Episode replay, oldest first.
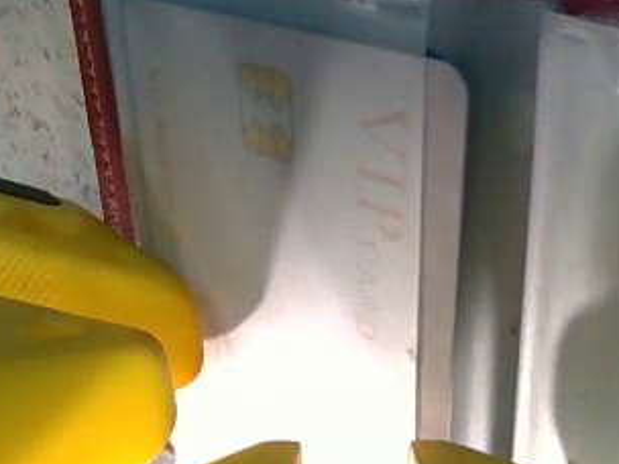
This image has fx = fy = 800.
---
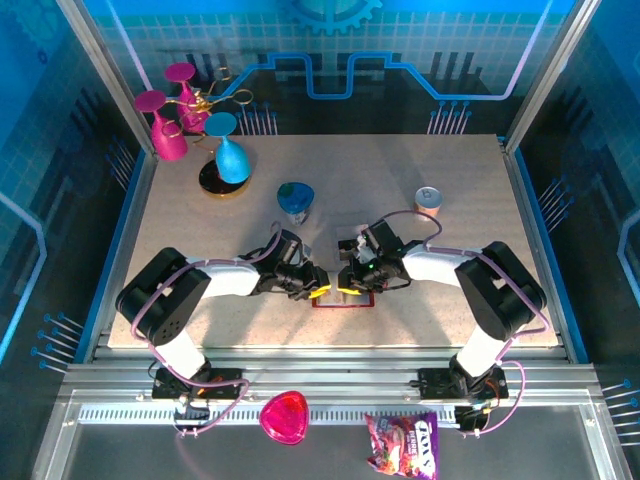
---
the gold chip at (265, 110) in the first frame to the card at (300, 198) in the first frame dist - 1.1 centimeters
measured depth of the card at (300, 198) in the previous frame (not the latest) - 9.6 centimeters
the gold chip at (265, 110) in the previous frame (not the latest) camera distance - 9.5 centimeters
